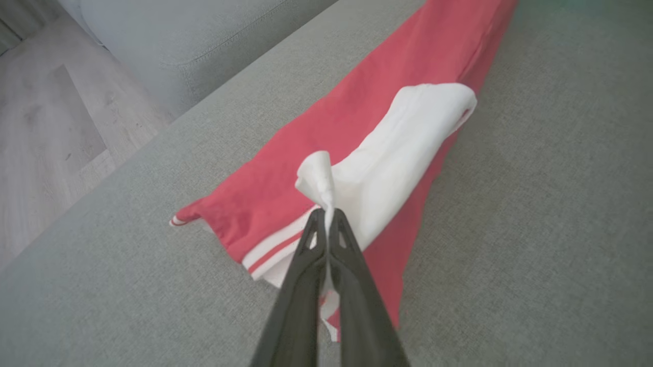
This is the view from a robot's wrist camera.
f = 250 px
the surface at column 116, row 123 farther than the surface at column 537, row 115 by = 81.0 centimeters
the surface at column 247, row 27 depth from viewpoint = 47.5 centimeters
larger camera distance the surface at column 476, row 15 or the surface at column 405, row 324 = The surface at column 476, row 15
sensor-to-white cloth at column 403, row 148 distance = 12.6 centimeters
